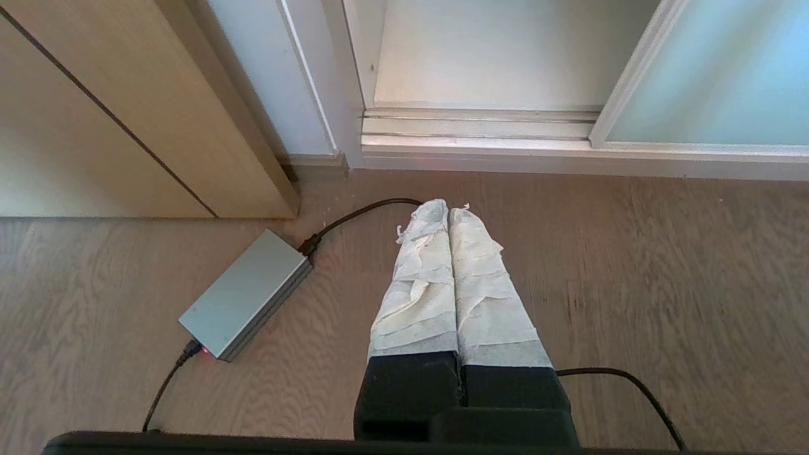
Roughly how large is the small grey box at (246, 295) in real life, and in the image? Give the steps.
Real size ~ 20.6 cm
Opposite edges: (201, 343), (292, 248)
Apparent size = sqrt((292 - 201)**2 + (343 - 248)**2) = 132 px
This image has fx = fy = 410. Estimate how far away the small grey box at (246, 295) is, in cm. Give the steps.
Distance from the camera = focal length * real size / apparent size = 410 * 20.6 / 132 = 64.0 cm
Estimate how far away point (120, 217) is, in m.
0.827
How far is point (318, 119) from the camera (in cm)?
68.8
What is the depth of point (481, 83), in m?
0.841
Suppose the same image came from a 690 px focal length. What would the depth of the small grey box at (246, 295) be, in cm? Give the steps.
Distance from the camera = focal length * real size / apparent size = 690 * 20.6 / 132 = 107.7 cm
